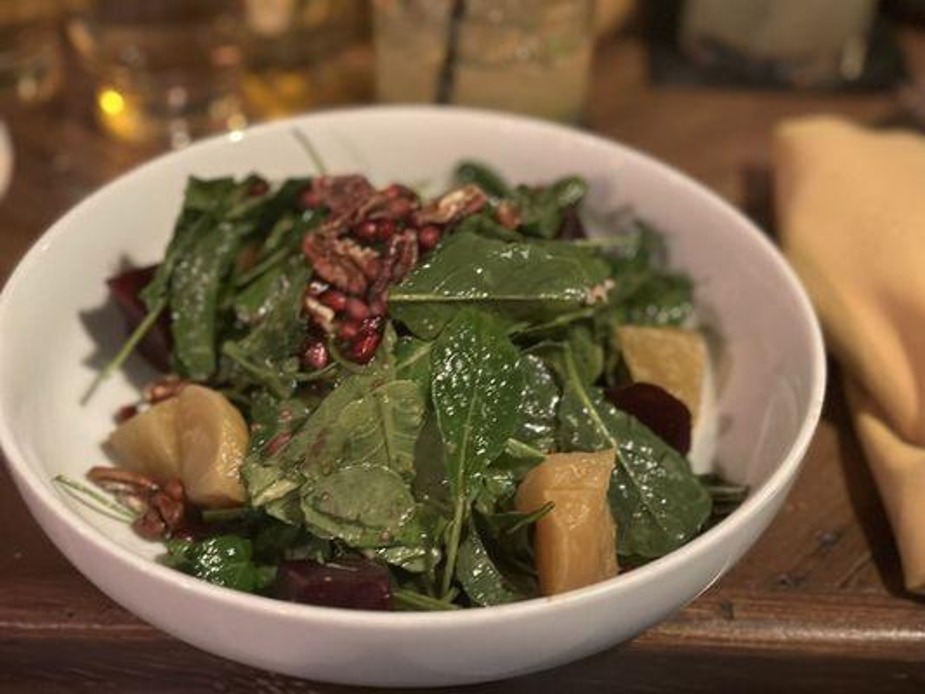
How long would the red beet chunk at (x=335, y=583) be if I held it up to a ruler? In mm, please. Roughly is fine. Tell me briefly.
27mm end to end.

will need to grip the yellow beet slice at (x=571, y=519), how wide is it
In mm, please. Roughly is fine. Tell me briefly.
22mm, roughly.

gripper aperture needed for the arugula leaf at (x=472, y=406)? In mm, please. Roughly is fine. Answer in a sentence.
My estimate is 20mm.

Length of the pecan half at (x=146, y=500) (longest side)? In mm, please. Roughly is fine. Tell me briefly.
Around 28mm, longest side.

